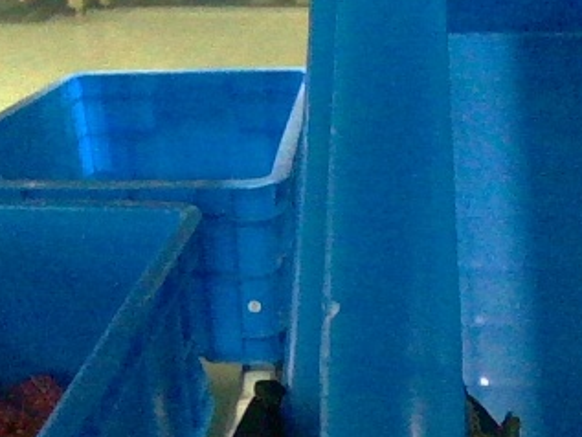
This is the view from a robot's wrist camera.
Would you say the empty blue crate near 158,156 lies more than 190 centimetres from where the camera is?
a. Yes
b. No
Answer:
b
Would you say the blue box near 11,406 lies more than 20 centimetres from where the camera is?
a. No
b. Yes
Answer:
b
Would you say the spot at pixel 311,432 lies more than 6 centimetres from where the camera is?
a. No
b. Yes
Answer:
b
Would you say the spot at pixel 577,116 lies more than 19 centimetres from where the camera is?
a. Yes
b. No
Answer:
a
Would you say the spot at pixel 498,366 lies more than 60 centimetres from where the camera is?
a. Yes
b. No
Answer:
b
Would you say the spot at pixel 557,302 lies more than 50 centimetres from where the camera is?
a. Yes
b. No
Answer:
b
